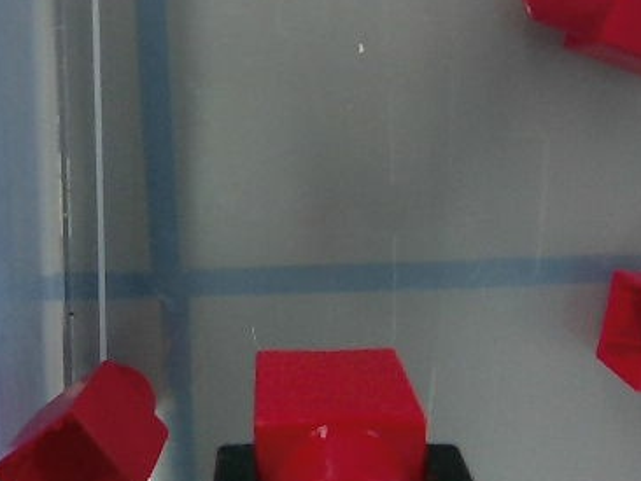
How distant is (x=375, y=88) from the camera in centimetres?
26.2

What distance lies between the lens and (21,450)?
22.0 centimetres

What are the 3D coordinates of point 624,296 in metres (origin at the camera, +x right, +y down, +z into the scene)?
(0.097, 0.018, 0.268)

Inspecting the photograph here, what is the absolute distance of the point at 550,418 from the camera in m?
0.287

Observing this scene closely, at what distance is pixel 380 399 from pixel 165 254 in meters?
0.132

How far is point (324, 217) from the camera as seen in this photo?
26.9cm

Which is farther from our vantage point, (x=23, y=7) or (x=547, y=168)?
(x=547, y=168)

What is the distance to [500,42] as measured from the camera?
261mm

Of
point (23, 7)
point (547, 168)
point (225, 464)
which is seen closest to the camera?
point (225, 464)

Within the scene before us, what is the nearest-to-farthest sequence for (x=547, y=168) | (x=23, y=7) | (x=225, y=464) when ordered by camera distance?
(x=225, y=464) < (x=23, y=7) < (x=547, y=168)

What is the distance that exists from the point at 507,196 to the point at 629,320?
0.178ft

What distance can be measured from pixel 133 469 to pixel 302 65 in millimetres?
132

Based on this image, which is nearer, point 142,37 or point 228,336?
point 142,37

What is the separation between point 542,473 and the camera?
0.952 feet

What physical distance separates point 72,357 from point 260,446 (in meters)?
0.147

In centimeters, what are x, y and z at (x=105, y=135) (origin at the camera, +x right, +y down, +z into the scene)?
(-7.0, -3.4, 26.0)

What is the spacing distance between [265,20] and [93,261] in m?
0.098

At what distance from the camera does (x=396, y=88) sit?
0.262 metres

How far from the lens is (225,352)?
27.7 cm

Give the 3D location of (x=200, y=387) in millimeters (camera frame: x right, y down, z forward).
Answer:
(-41, 50, 279)

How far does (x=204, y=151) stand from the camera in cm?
26.3

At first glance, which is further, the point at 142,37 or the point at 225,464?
the point at 142,37
